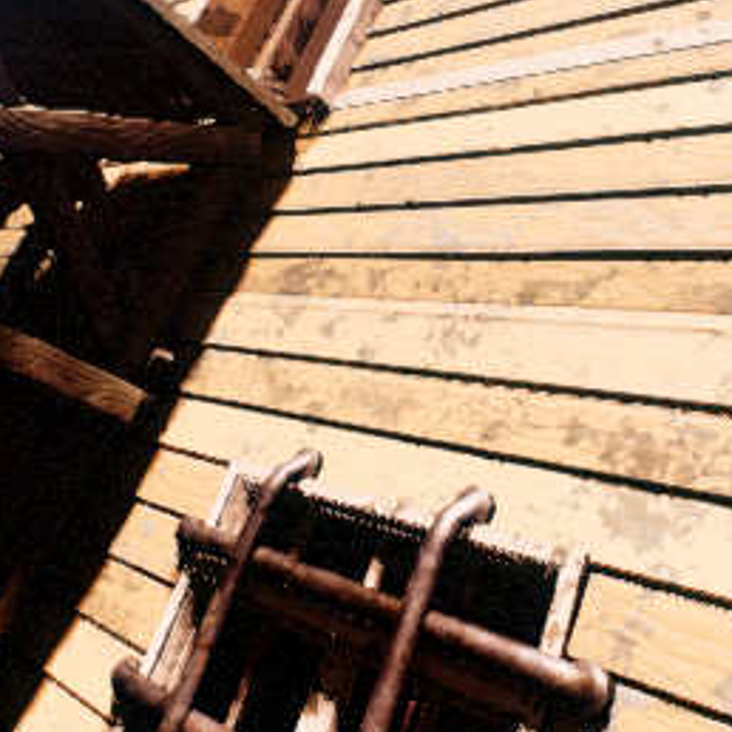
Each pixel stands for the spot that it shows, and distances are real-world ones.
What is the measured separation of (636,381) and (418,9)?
229 cm

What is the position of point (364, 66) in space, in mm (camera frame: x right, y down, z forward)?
(-6, -1384, 4003)

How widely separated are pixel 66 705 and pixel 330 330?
154 cm

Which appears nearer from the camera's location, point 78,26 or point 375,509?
point 375,509

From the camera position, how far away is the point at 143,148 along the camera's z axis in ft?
11.3

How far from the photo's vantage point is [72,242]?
3372 millimetres

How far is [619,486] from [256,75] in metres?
2.45

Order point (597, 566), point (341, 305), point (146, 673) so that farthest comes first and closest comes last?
point (341, 305) → point (146, 673) → point (597, 566)

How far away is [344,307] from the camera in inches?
131

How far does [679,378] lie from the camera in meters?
2.36

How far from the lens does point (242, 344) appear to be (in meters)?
3.63

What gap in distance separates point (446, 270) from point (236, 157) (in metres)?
1.20

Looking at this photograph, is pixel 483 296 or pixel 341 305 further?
pixel 341 305

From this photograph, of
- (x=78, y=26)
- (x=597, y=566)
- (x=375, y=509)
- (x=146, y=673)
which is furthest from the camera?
(x=78, y=26)

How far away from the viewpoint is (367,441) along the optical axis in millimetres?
2994

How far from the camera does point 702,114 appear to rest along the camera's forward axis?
2.66m

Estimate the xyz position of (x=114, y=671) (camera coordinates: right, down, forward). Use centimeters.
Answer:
(-79, 92, 311)

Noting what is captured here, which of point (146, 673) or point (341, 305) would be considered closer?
point (146, 673)

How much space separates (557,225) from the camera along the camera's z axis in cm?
285

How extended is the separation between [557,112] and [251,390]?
1514 mm

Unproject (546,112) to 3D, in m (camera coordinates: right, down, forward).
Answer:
(0.64, -0.90, 3.11)

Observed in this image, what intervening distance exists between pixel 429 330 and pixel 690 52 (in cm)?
123

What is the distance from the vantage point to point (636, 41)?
295 centimetres
